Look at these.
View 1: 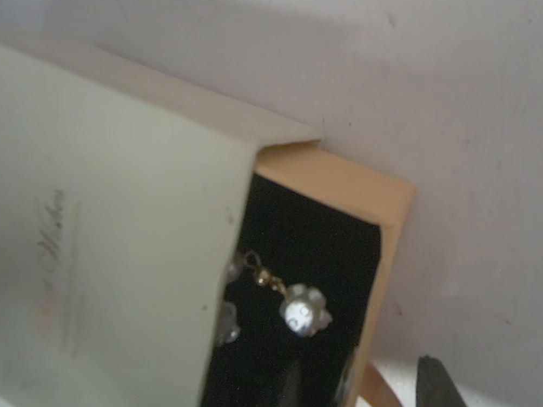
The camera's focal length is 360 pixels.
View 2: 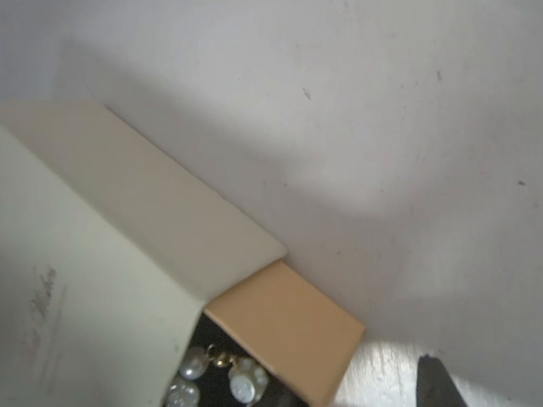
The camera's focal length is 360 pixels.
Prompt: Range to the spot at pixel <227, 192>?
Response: approx. 12.2cm

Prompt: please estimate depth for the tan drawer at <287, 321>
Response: approx. 9.9cm

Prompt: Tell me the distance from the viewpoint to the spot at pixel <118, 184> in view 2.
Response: approx. 11.4cm

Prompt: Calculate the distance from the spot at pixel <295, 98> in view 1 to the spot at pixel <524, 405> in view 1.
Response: approx. 9.5cm

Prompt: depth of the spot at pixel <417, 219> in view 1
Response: approx. 9.2cm

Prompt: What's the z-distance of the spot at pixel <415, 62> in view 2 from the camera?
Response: approx. 8.7cm

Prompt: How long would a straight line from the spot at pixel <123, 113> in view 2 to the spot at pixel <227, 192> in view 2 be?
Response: approx. 5.0cm

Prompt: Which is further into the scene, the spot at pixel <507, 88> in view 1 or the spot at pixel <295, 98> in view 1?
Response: the spot at pixel <295, 98> in view 1

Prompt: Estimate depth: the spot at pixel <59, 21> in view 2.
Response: approx. 14.5cm

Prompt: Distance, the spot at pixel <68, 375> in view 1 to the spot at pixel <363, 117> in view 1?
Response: approx. 10.3cm

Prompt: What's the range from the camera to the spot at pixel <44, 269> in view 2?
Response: approx. 11.9cm

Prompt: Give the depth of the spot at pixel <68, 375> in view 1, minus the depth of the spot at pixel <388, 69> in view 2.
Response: 2.1cm

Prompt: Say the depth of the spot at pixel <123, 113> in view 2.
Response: approx. 13.8cm

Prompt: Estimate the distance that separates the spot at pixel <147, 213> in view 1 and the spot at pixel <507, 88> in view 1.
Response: approx. 8.9cm

